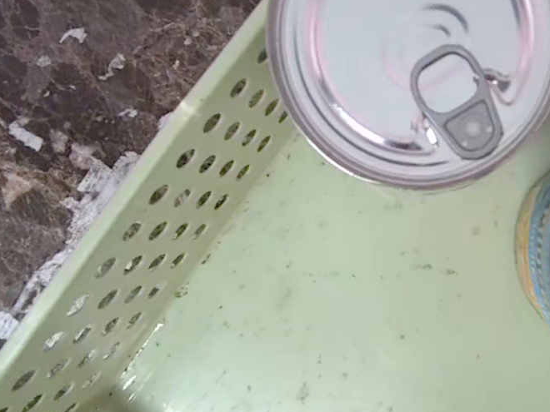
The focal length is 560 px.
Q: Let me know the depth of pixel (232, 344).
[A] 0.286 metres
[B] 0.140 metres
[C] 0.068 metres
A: A
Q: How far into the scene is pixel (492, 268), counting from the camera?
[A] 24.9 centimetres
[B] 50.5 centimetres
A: A
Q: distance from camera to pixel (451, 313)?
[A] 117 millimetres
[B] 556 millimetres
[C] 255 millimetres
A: C
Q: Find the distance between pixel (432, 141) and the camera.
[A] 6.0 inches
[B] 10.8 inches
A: A
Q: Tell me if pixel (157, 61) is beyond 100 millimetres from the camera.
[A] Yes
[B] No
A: A
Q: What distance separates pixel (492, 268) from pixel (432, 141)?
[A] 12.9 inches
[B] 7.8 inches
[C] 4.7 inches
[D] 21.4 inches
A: C
